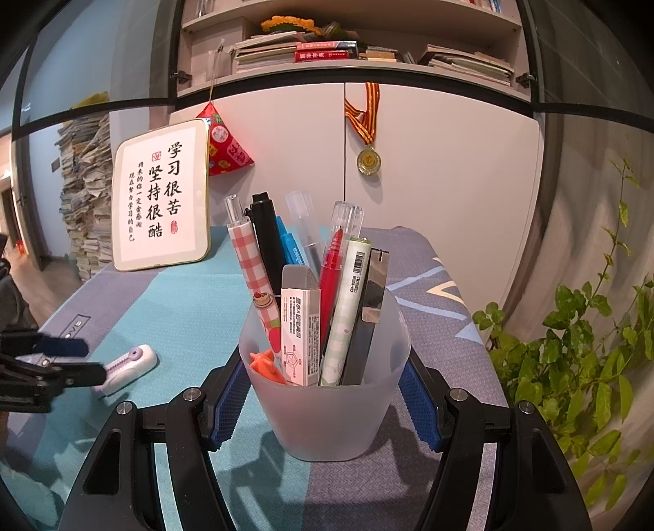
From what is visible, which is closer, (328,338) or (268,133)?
(328,338)

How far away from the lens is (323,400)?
0.084 metres

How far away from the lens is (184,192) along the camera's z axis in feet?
1.085

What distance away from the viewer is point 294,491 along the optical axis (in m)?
0.108

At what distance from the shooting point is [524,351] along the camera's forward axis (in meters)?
0.295

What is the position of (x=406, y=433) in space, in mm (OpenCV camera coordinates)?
(55, 104, 140)

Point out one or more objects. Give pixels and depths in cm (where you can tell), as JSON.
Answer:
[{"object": "checked pen", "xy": [254, 274], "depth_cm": 10.4}, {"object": "leafy plant", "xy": [572, 347]}, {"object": "black marker", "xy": [268, 241], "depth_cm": 10.9}, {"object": "green-patterned pen", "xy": [348, 306], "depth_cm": 11.0}, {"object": "framed calligraphy board", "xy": [162, 200], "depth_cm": 32.5}, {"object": "clear pen", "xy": [305, 229]}]

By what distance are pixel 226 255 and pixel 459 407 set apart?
0.366m

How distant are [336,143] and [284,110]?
15.3 centimetres

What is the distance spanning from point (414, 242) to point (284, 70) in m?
0.524

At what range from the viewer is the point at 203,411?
0.069m

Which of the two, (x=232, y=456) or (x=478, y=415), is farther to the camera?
(x=232, y=456)

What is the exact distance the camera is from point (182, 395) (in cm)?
7.1

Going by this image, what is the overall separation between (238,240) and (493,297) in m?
0.802

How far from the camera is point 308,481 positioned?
0.114m

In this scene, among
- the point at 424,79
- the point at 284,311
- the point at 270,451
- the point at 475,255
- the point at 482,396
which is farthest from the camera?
the point at 475,255

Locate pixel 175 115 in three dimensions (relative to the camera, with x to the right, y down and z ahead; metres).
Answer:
(-0.436, -0.479, 0.524)

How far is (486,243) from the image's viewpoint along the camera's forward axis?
23.08 inches
